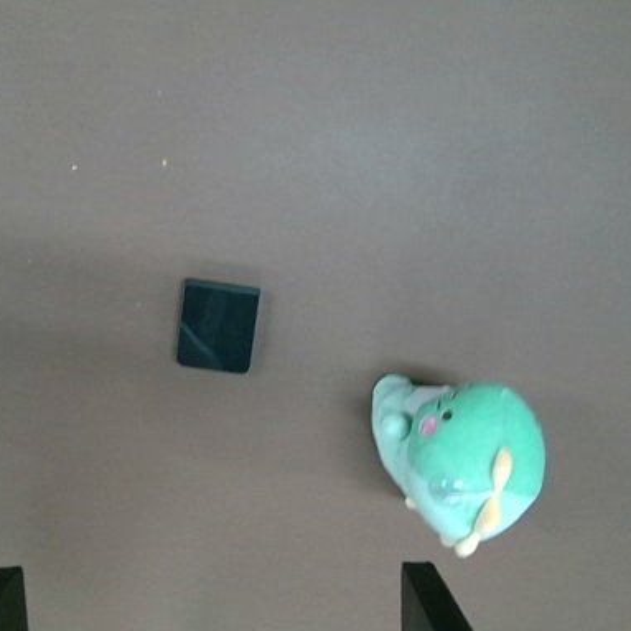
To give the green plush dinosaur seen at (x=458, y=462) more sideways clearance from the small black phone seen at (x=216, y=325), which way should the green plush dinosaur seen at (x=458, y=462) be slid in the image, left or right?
right
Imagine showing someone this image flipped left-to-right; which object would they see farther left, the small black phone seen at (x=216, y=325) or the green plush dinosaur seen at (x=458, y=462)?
the green plush dinosaur
